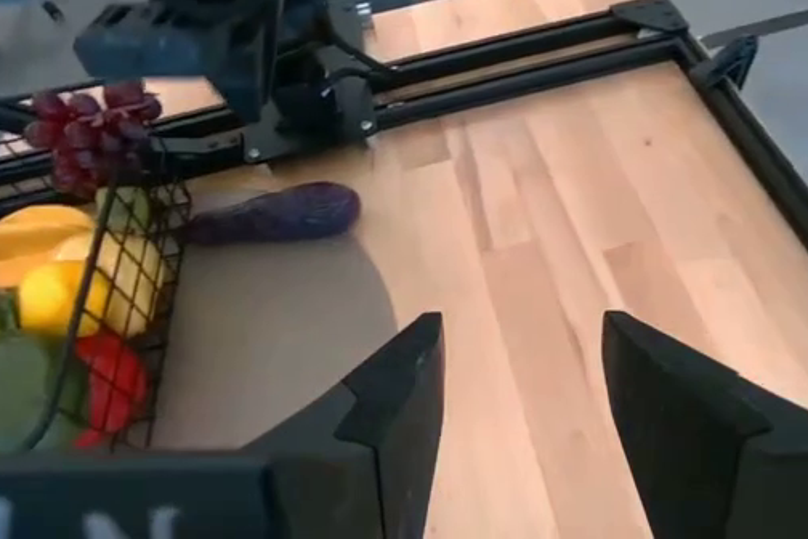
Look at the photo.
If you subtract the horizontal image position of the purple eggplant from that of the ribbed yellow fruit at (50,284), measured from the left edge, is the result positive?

no

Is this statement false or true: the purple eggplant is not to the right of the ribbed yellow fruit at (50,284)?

false

